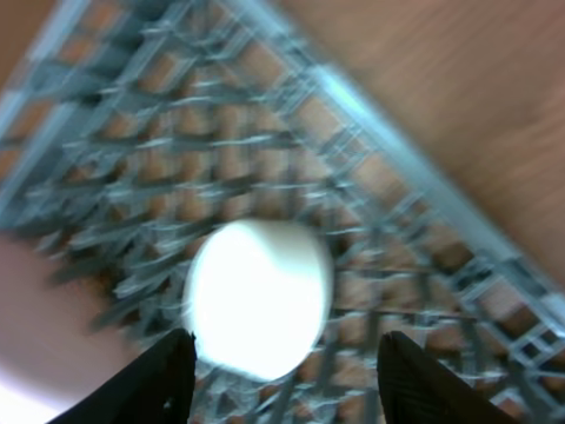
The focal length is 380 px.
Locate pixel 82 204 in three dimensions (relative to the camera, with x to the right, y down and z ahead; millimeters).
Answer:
(-200, -8, 382)

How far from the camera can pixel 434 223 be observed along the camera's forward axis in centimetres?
31.0

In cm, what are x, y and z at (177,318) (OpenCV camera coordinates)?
(-10.4, 10.5, 37.6)

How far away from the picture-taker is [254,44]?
0.328 m

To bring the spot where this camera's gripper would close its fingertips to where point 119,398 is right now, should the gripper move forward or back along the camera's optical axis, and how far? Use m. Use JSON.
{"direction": "back", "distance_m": 0.035}

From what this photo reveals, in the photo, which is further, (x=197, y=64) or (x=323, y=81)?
(x=197, y=64)

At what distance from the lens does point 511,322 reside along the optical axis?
0.308 meters

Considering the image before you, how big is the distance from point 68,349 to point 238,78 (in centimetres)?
25.1

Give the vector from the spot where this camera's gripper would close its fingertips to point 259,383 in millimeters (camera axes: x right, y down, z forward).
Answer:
(-22, 130, 270)

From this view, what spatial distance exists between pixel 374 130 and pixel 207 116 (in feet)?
0.589

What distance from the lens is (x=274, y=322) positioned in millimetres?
234

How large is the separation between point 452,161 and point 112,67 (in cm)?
30.3

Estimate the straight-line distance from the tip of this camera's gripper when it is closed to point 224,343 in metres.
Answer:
0.163

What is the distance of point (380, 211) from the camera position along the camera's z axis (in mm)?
323

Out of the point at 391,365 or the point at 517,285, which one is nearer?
the point at 391,365

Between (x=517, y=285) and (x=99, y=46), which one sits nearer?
(x=517, y=285)

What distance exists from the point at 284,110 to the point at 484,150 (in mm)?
167

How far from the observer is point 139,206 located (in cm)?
37.8

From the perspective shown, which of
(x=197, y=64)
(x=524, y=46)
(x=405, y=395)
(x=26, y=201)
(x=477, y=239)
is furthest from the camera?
(x=26, y=201)

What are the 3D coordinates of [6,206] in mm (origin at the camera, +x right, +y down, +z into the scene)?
(-262, -5, 361)

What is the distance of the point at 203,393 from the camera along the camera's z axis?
1.263 ft

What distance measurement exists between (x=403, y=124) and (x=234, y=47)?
6.20 inches

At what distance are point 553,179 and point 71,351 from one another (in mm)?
384

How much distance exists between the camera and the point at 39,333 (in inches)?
10.16

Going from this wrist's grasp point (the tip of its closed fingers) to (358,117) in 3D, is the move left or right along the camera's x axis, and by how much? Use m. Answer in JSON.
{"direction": "right", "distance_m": 0.045}

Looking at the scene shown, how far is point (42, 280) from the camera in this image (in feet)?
1.018

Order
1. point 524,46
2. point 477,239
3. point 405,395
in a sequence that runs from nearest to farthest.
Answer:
point 405,395
point 477,239
point 524,46
